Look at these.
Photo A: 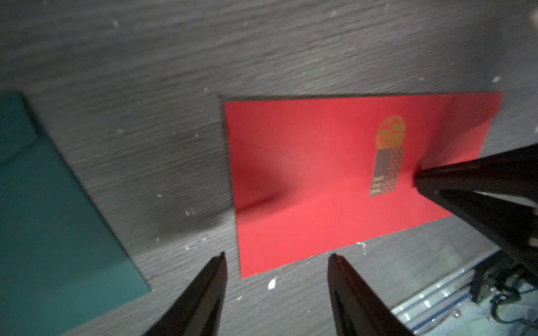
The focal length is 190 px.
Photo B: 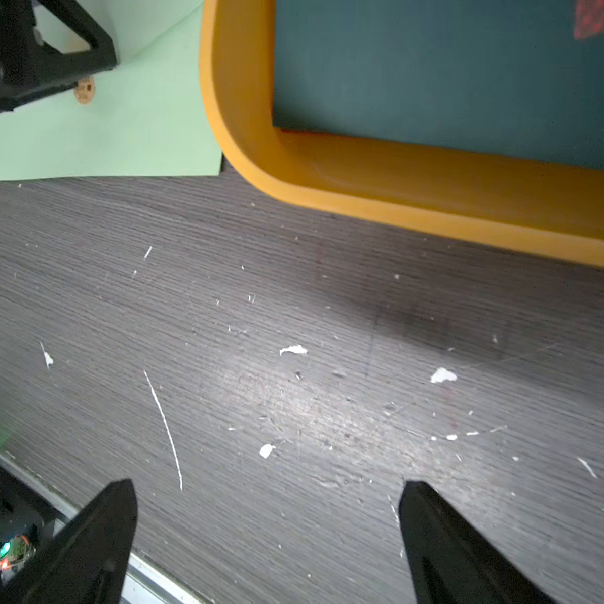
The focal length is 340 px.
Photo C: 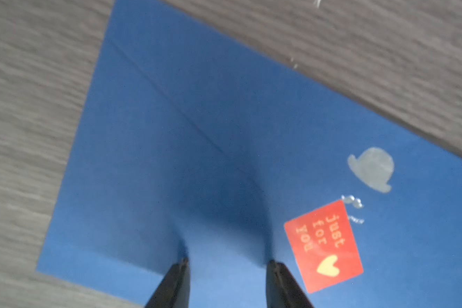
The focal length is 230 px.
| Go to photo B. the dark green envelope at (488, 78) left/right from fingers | 7.1 cm right. |
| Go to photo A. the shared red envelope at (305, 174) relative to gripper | 2.1 cm right, 2.8 cm up, 4.1 cm forward. |
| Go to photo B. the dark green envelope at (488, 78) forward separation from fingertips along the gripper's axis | 7.4 cm. |
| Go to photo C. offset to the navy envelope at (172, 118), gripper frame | 1.8 cm left, 5.8 cm up, 2.0 cm forward. |
